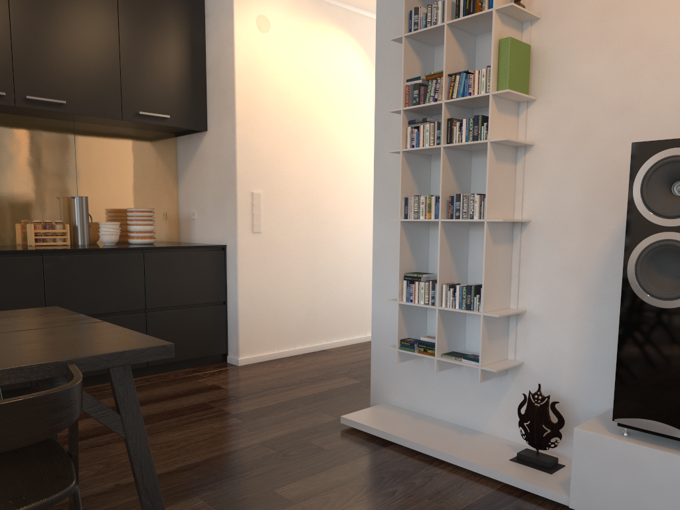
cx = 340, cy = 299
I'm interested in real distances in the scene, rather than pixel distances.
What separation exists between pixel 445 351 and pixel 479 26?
145 centimetres

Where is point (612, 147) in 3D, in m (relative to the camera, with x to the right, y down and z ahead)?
(1.06, -0.59, 2.29)

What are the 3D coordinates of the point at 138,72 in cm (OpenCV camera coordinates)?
(-137, -154, 400)

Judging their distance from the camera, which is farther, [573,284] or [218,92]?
[218,92]

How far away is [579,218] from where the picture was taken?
241cm

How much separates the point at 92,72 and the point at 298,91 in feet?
4.79

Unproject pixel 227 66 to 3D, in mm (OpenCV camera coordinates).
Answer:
(-794, -1639, 4140)

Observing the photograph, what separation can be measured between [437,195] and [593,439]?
1260 millimetres

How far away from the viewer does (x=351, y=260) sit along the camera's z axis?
505 centimetres

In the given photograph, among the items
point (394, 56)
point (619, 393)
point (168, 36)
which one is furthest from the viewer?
point (168, 36)

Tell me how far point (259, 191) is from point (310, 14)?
1437mm

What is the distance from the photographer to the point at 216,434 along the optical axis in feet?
9.67

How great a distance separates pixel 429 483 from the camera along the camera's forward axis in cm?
241

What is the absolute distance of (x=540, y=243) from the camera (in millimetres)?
2540

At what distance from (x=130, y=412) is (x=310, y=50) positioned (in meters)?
3.54

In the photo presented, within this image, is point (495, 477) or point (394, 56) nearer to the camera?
point (495, 477)

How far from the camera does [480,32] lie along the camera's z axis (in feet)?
8.68

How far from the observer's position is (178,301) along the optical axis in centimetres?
412

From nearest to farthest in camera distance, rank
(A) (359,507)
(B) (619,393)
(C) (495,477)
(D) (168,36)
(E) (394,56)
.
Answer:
(B) (619,393)
(A) (359,507)
(C) (495,477)
(E) (394,56)
(D) (168,36)

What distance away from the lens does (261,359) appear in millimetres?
4480

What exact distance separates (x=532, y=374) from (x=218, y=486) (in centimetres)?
144

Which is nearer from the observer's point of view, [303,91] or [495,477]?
[495,477]

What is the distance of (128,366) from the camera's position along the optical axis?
72.1 inches
